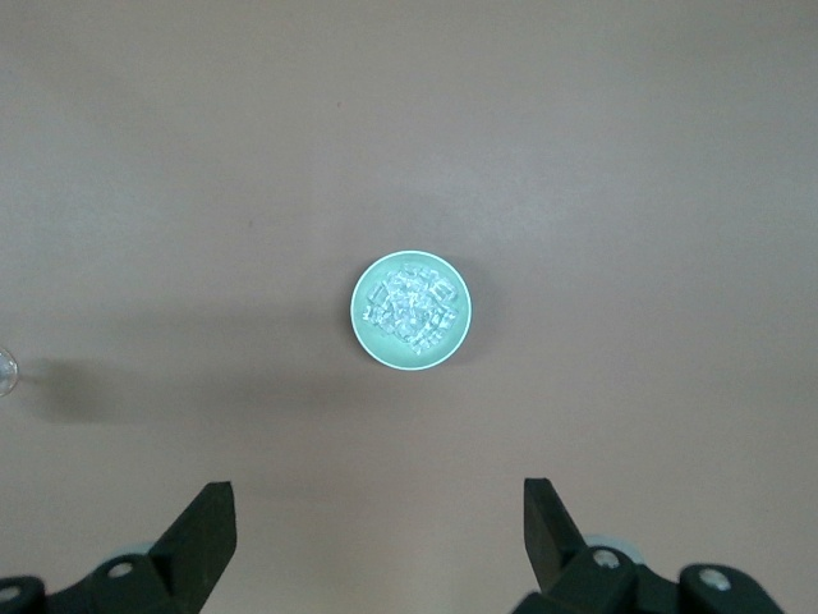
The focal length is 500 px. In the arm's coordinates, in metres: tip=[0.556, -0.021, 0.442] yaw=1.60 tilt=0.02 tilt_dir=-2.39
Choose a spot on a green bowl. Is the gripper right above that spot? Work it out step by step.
Green bowl: at (387, 348)
Spot straight below the gripper: (404, 324)
Error right in the image ≈ -0.020 m
Error up in the image ≈ -0.028 m
Image right, in the arm's axes = (cos(yaw), sin(yaw)) = (cos(1.60), sin(1.60)) = (-0.029, 1.000)
Image up, in the arm's axes = (-sin(yaw), cos(yaw)) = (-1.000, -0.029)
Move = error right × image right + error up × image up = -0.020 × (-0.029, 1.000) + (-0.028) × (-1.000, -0.029) = (0.029, -0.019) m
Target = tip + move = (0.556, -0.021) + (0.029, -0.019) = (0.585, -0.040) m
Distance to move = √(0.029² + (-0.019)²) = 0.035 m
Lined up (within 0.02 m)? 0.035 ≥ 0.02, so no
